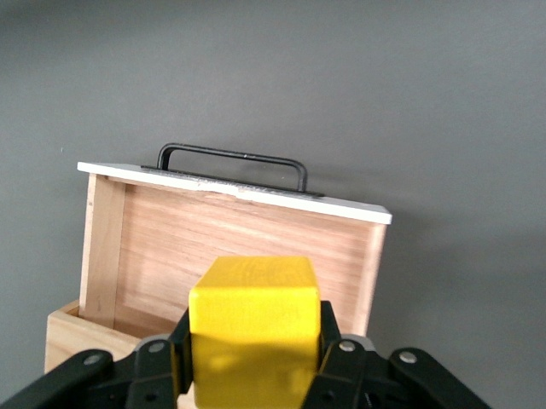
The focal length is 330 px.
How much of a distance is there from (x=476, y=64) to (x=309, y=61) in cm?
20.7

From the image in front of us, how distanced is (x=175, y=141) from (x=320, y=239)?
27.9 centimetres

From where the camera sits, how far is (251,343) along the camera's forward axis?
12.0 centimetres

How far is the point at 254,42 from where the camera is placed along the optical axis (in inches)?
17.88

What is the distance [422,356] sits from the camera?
0.105 m

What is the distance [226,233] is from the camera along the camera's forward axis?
38.6 cm

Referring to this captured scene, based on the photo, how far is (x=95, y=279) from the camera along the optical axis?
396 millimetres

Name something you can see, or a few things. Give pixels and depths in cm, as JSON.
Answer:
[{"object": "yellow block", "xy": [254, 327], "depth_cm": 12.0}]

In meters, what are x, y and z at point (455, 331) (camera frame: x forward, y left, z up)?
(0.458, -0.252, -0.176)

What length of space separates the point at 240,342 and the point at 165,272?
1.035 ft

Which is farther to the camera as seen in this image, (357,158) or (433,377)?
(357,158)

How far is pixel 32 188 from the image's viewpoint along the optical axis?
57.0 centimetres

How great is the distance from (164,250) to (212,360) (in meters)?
0.307

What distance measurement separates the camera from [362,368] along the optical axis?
0.103 metres

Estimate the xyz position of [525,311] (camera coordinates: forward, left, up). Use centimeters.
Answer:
(43.6, -33.3, -14.1)

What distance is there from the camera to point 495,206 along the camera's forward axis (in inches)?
16.68

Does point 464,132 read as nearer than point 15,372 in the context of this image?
Yes

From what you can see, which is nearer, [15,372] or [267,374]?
[267,374]
